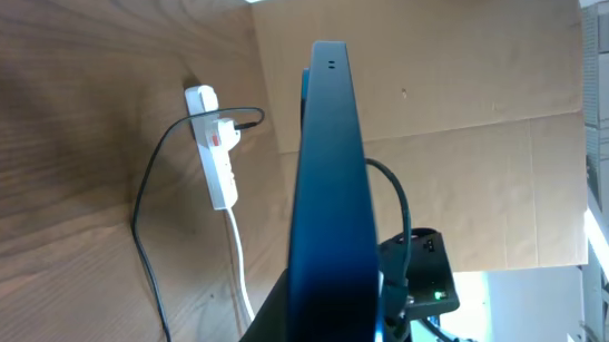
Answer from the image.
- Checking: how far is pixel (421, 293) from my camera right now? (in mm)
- 288 mm
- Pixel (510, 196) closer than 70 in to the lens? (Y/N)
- Y
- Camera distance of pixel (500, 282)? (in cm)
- 366.6 cm
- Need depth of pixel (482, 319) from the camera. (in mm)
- 3816 mm
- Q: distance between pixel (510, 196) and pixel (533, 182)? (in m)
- 0.067 m
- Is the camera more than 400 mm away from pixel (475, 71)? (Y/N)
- Y
